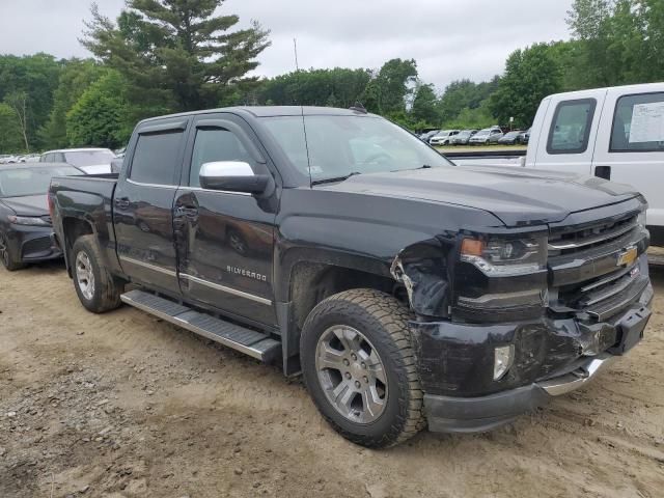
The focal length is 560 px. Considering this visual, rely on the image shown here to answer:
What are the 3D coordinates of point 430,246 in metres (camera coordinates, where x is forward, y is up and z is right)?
(2.63, 0.01, 0.46)

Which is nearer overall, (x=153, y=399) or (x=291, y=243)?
(x=291, y=243)

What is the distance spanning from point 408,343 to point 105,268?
12.1ft

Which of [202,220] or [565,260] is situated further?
[202,220]

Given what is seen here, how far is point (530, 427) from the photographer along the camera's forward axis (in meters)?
3.25

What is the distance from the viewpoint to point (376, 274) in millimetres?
2922

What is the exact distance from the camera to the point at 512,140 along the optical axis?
4516cm

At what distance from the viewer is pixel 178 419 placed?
358 centimetres

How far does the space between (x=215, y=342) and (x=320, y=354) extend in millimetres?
1892

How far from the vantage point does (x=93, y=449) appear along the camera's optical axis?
328 centimetres

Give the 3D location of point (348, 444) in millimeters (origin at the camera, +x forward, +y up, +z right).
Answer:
(3172, -1102, 91)

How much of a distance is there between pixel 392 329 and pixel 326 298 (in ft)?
2.16

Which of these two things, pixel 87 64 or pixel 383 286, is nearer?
pixel 383 286

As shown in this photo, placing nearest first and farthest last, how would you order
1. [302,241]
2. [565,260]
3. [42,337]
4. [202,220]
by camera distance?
[565,260] → [302,241] → [202,220] → [42,337]

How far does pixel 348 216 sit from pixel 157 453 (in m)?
1.73

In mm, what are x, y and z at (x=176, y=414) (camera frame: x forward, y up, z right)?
(3660, -1076, -1008)

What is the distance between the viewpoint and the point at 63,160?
1541 centimetres

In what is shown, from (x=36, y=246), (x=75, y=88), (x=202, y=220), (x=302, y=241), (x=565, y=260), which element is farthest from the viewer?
(x=75, y=88)

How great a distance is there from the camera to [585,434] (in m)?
3.16

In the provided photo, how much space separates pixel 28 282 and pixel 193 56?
3111 cm

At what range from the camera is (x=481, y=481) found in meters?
2.81

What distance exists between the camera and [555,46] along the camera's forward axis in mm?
71188

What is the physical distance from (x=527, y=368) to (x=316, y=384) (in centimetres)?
118
